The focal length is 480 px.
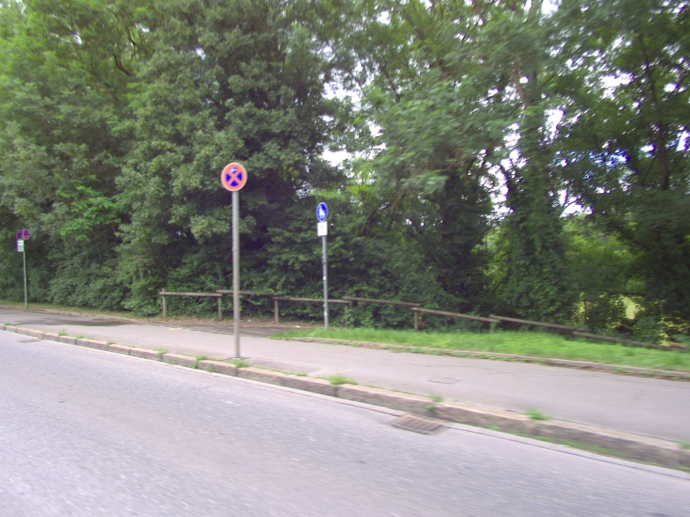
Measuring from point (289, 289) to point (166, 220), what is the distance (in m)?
4.04

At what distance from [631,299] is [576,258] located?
43.3 feet

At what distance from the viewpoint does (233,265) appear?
14.4m

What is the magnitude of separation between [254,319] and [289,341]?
14.6ft

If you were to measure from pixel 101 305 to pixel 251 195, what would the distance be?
21.9ft

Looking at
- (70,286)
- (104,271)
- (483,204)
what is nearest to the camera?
(104,271)

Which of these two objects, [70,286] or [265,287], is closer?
[265,287]

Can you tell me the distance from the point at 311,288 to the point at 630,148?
49.4 ft

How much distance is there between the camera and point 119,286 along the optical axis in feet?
46.8

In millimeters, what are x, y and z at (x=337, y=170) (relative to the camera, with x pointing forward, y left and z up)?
(14410, 231, 2530)

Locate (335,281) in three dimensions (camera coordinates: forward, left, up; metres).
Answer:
(14.67, 0.33, -0.69)

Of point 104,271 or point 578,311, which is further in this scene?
point 104,271

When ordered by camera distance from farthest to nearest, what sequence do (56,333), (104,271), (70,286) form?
(70,286) > (104,271) > (56,333)

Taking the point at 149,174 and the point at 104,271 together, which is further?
the point at 104,271

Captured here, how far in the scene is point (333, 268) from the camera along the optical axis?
45.1 feet

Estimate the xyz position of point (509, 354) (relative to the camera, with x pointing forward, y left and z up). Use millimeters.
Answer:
(7213, -2357, -1347)

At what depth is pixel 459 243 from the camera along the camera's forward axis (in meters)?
18.4

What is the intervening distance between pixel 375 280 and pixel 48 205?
39.2ft

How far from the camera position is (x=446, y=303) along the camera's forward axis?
17014 millimetres

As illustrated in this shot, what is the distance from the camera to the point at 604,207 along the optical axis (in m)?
17.8

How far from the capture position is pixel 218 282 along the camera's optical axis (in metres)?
14.1

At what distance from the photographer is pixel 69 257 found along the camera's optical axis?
54.6 feet

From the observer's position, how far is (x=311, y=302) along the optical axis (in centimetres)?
1381
